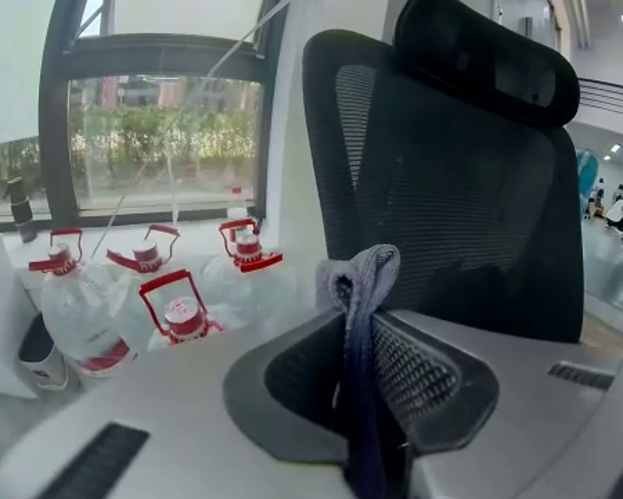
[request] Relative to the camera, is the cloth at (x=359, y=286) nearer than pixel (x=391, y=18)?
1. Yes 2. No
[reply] 1
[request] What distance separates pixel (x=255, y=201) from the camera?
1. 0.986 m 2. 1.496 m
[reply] 1
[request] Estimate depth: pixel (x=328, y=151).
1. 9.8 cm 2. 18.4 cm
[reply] 2
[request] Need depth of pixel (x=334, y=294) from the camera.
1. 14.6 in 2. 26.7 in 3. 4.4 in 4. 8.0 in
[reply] 3
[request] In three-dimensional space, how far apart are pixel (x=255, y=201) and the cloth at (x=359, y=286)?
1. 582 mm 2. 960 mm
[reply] 2
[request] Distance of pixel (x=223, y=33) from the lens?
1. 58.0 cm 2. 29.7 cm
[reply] 1
